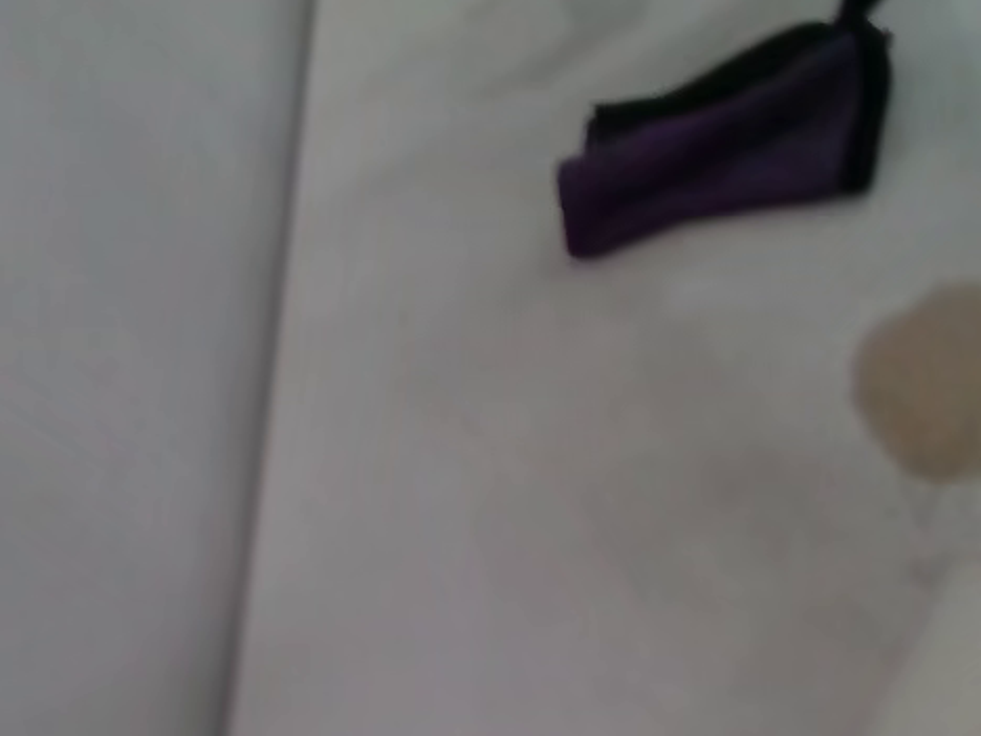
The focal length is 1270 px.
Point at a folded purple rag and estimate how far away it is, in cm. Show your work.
Position in the image: (728, 147)
Edge pixels: (567, 245), (890, 54)
Size in the image = sqrt((890 - 567)^2 + (245 - 54)^2) = 375 px
Real size: about 13.2 cm
Depth = focal length * real size / size in the image = 1270 * 13.2 / 375 = 44.7 cm
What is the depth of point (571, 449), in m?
0.464
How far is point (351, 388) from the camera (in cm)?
54.4
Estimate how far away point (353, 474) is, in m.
0.527
